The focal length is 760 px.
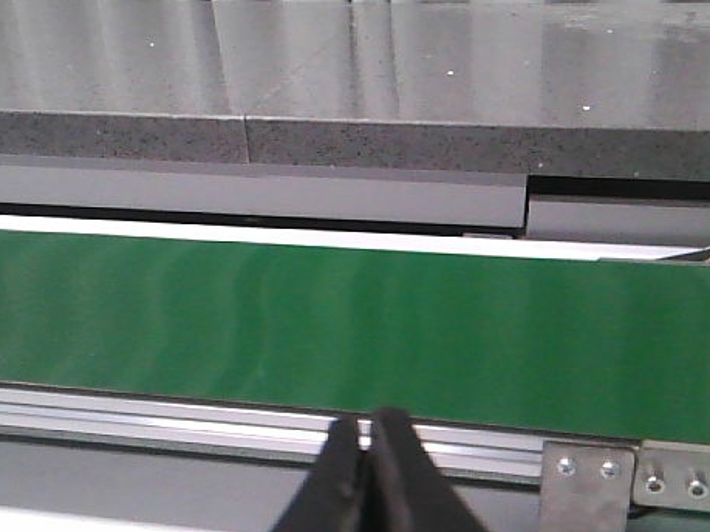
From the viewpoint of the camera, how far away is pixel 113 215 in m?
0.67

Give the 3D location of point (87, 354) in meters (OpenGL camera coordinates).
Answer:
(-0.121, -0.040, -0.347)

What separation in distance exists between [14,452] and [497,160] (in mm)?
375

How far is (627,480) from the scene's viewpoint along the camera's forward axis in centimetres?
28.9

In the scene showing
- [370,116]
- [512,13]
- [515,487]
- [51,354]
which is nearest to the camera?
[515,487]

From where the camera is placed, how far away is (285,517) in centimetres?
8.4

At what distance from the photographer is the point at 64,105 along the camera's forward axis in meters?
0.64

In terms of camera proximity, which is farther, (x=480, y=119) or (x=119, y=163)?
(x=119, y=163)

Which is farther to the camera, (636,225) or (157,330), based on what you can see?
(636,225)

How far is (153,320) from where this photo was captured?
373 mm

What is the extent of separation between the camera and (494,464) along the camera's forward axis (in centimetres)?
30.1

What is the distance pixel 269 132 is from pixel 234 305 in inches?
9.55

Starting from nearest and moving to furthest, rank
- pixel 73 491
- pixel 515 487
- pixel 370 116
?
pixel 515 487 → pixel 73 491 → pixel 370 116

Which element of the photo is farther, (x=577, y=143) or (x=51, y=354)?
(x=577, y=143)

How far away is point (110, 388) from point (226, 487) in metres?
0.08

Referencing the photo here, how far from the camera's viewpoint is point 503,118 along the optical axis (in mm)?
576

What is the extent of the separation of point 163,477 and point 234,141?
0.30 m

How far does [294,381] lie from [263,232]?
32.4cm

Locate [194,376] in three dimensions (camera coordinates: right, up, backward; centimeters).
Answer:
(-6.9, -4.8, -33.0)

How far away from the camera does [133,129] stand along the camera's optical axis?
2.013 feet

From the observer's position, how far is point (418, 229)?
62.7 cm

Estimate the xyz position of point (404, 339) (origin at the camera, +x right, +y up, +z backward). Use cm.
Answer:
(2.3, -3.4, -35.2)

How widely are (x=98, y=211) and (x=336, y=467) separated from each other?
622mm
